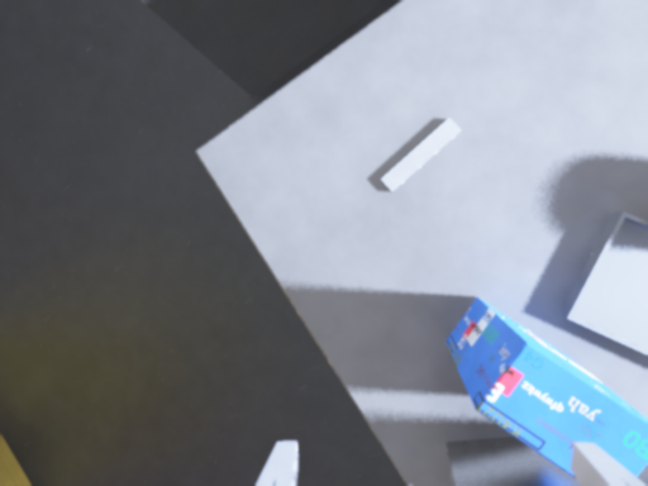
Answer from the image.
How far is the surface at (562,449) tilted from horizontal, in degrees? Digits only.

0

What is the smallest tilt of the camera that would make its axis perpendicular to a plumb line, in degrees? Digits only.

81

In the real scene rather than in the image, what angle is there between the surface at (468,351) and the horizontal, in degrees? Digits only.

90

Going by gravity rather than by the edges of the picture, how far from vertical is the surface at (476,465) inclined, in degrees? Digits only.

0

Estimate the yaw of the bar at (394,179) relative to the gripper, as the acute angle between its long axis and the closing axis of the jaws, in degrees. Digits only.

41

